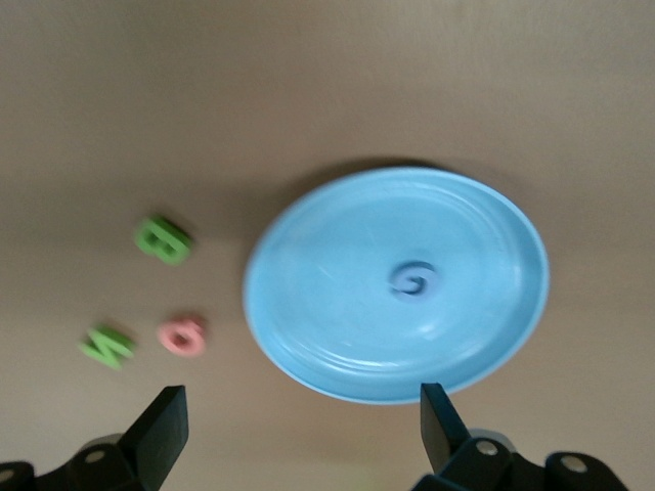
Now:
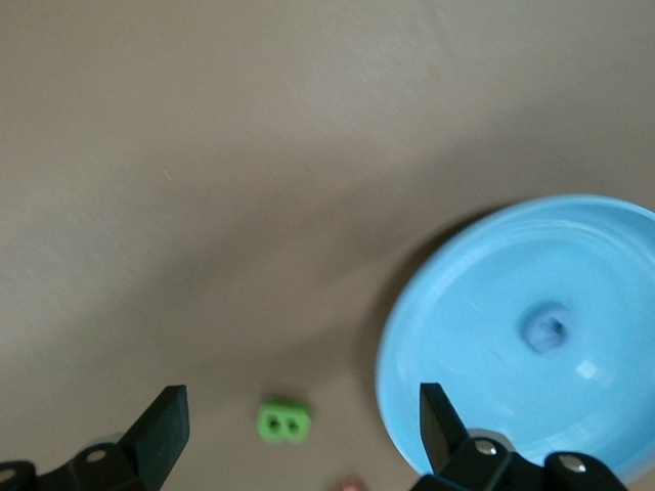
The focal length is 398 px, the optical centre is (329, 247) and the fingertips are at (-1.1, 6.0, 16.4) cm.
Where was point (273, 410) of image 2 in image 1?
[156, 229]
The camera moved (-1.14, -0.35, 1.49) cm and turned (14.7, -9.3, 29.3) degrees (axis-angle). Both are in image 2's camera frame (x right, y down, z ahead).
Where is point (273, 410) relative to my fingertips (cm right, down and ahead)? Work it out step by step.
In image 1: (156, 229)
Lens distortion: small
Without the rotation = (156, 229) rotated by (-14.7, 9.3, -29.3) degrees = (259, 398)
Disparity in x = 259 - 273 = -14 px
Pixels from centre = 259 - 329 = -70 px
Depth = (focal length * move right - pixels from centre * move ahead) / disparity = (398 * (-1.14) - (-70) * 1.49) / (-14) = (-453.72 - (-104.3)) / (-14) = -349.42 / (-14) = 25.0 cm
Right of the camera = (x - centre x) * depth / focal length = (273 - 329) * 25.0 / 398 = -3.5 cm
Down from the camera = (y - centre y) * depth / focal length = (410 - 247) * 25.0 / 398 = 10.2 cm
From the fingertips = (right, down, depth) - fingertips = (-3.5, 10.2, 25.0) - (-1.1, 6.0, 16.4) = (-2.4, 4.2, 8.6) cm
Is that point where the fingertips would close? no
